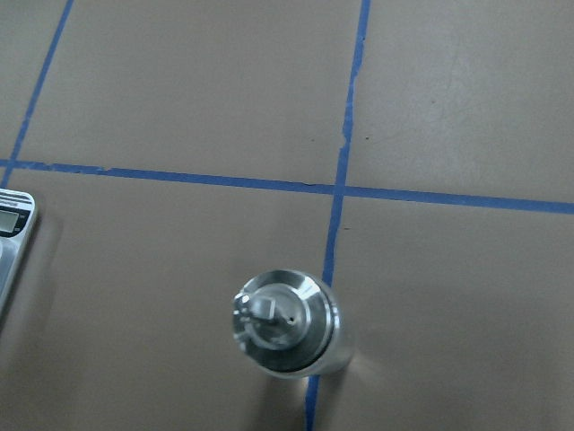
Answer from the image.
Input: i need the depth for the spot at (219, 13)
Reply in plain English.
Output: From the viewpoint of this photo, the spot at (219, 13) is 502 millimetres away.
Input: i need the depth for the spot at (414, 31)
Reply in plain English.
Output: From the viewpoint of this photo, the spot at (414, 31) is 440 millimetres away.
Input: i need the depth for the spot at (354, 249)
Reply in plain English.
Output: From the viewpoint of this photo, the spot at (354, 249) is 383 millimetres away.
